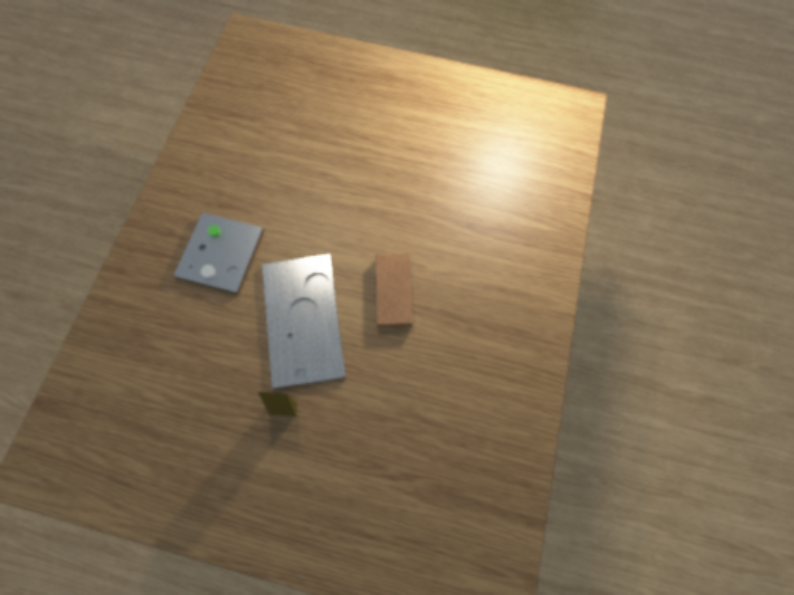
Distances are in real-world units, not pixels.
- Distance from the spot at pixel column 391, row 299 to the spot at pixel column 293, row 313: 6 inches
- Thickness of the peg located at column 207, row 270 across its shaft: 1 inch
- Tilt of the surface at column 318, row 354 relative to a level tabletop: 0 deg
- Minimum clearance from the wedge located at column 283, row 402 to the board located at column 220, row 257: 8 inches
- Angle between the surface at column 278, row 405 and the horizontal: 77 deg
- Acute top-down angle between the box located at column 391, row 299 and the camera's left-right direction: 88 deg
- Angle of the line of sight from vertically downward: 20 deg
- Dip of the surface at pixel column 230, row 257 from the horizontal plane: 0 deg
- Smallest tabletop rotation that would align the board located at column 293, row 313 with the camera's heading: 13 deg
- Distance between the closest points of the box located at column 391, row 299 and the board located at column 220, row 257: 8 inches
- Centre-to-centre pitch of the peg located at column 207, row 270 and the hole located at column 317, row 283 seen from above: 7 inches
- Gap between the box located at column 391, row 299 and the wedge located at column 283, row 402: 7 inches
